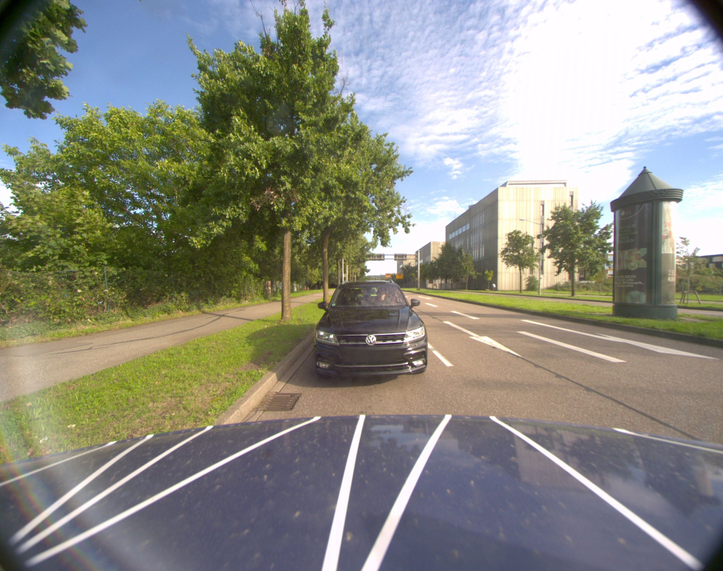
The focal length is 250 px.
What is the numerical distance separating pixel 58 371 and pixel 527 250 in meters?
44.2

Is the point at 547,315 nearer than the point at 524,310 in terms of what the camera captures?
Yes

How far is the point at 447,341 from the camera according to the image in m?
7.15

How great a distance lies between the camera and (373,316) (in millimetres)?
4605

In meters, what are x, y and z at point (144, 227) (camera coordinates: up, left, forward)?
(3.30, 11.89, 13.80)

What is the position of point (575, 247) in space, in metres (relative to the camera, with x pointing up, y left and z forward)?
(4.50, -23.41, 27.99)

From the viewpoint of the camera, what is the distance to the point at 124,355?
18.5 ft

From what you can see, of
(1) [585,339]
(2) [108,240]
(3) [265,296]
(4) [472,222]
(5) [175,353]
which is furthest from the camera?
(4) [472,222]

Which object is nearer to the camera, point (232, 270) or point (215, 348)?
point (215, 348)

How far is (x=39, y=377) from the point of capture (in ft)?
13.9

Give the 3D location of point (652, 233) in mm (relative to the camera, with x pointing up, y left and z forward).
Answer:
(1826, -9691, 8493)

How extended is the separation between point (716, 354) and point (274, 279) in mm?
24386

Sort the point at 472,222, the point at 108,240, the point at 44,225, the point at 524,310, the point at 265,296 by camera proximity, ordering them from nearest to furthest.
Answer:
the point at 44,225, the point at 108,240, the point at 524,310, the point at 265,296, the point at 472,222

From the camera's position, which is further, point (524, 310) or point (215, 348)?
point (524, 310)

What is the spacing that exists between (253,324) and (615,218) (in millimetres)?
14379

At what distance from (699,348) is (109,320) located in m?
15.7

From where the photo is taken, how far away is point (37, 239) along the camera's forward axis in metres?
7.64

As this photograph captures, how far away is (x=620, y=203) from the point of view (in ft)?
30.2

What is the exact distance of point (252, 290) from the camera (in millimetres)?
18338

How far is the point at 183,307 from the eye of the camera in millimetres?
10952

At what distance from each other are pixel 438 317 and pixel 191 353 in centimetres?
967

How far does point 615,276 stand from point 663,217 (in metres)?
2.34

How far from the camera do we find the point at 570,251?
26.7m
